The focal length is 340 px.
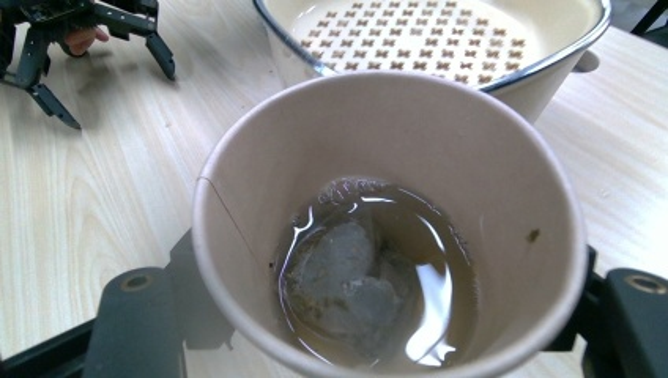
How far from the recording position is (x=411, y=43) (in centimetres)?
18.2

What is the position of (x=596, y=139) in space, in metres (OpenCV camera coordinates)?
(0.211, -0.040, 0.273)

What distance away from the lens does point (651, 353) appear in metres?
0.05

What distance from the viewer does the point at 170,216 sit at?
246 mm

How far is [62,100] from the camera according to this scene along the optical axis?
0.33 metres

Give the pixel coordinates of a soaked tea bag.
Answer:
(347, 276)

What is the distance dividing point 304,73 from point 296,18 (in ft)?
0.25

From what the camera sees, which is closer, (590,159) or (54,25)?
(590,159)

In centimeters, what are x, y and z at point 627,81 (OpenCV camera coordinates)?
(27.3, -10.0, 31.5)

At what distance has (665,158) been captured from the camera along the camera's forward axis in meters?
0.26

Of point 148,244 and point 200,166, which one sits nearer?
point 148,244

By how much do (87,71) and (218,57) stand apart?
137 mm

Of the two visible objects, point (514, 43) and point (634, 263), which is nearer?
point (514, 43)

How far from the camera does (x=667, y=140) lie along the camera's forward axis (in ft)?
0.88

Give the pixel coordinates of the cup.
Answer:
(410, 148)

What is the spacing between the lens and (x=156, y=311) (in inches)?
2.25

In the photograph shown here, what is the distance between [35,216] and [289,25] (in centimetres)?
23.2

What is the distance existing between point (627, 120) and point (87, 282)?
0.43 meters

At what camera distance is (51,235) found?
0.24 m
